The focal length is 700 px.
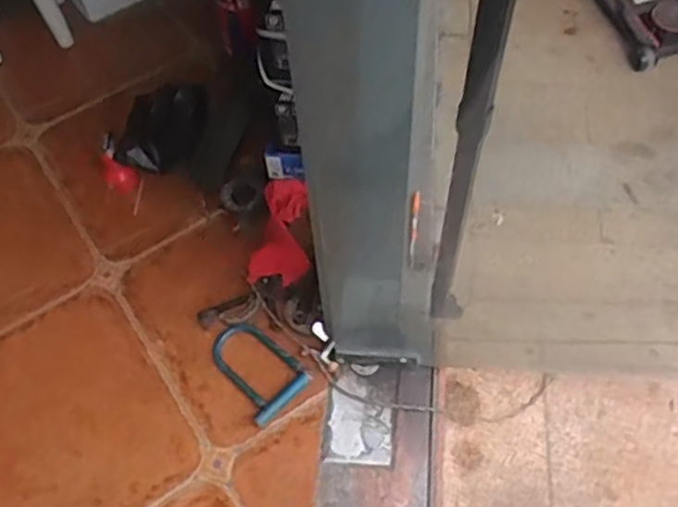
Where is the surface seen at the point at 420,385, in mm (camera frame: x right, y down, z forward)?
(150, 245, 1297)

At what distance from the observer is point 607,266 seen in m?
1.52

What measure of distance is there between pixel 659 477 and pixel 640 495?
0.169 feet

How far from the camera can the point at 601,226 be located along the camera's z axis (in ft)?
5.13

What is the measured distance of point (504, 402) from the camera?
4.503 ft

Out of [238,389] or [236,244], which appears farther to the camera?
[236,244]

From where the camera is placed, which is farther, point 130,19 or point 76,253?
point 130,19

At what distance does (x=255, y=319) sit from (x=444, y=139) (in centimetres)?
58.1

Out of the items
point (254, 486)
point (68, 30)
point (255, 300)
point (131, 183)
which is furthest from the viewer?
point (68, 30)

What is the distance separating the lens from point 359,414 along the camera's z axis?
128.3 cm

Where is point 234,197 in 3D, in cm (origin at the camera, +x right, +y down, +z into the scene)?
(-22.1, -11.9, 148.2)

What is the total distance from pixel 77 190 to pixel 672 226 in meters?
1.33

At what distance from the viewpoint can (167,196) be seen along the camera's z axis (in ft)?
5.03

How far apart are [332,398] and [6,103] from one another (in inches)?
41.42

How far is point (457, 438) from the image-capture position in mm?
1330

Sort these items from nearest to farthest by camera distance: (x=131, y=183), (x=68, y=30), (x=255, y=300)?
(x=255, y=300)
(x=131, y=183)
(x=68, y=30)

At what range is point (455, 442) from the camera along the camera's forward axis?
132.5cm

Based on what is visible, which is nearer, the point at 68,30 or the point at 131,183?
the point at 131,183

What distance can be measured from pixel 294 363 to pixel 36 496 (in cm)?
50.6

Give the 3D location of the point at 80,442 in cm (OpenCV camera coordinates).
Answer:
(-46.6, 34.1, 125.6)

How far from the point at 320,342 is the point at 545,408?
17.99 inches

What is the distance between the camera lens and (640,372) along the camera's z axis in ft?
4.60

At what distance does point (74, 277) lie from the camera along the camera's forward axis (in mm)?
1512
